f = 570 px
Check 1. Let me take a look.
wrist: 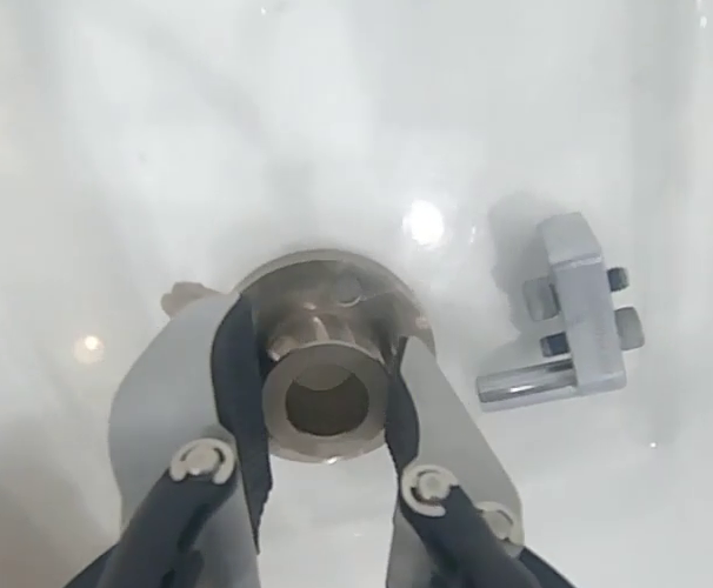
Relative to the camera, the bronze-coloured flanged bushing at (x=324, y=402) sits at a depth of 13.5 centimetres.
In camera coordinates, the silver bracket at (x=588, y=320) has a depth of 13.2 centimetres.
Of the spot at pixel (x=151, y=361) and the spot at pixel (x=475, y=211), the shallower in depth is the spot at pixel (x=151, y=361).
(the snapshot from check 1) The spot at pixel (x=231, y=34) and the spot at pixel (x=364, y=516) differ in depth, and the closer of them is the spot at pixel (x=231, y=34).
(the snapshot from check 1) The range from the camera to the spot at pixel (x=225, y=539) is 8.6 centimetres.
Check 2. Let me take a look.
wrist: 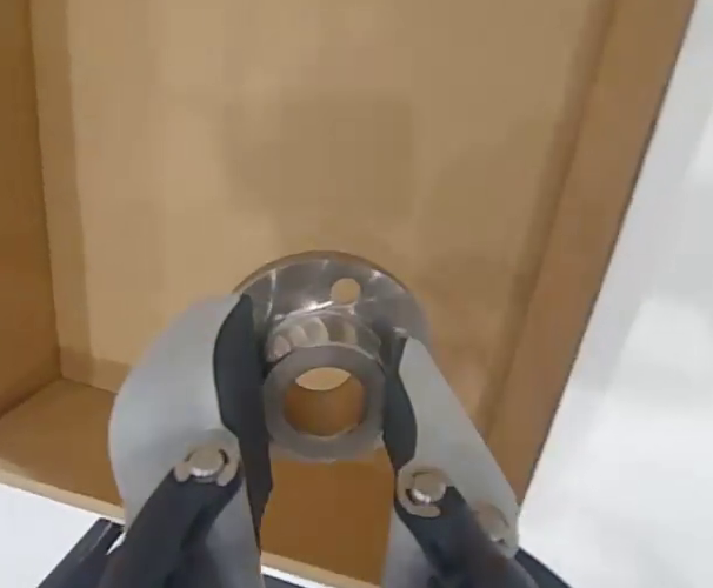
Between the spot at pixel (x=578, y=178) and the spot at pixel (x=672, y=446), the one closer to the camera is the spot at pixel (x=578, y=178).
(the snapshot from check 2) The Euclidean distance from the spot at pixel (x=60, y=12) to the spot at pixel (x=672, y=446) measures 27.7 centimetres.
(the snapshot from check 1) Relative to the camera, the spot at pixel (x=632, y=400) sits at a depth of 16.4 centimetres.
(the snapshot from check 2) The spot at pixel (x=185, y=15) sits 19.4 centimetres from the camera.
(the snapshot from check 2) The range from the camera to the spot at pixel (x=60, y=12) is 19.9 centimetres.
